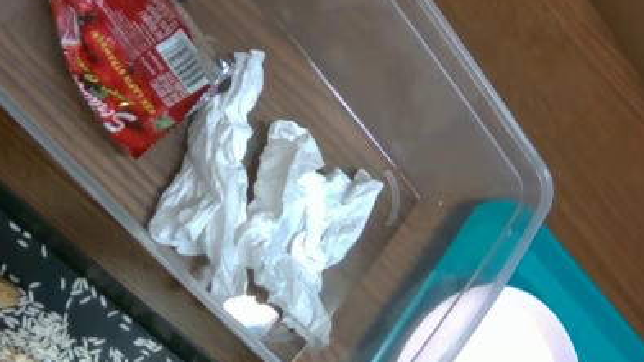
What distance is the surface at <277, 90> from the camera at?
Its depth is about 0.345m.
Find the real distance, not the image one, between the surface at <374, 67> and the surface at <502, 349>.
Estimated: 0.236m.
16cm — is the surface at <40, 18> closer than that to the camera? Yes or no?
no
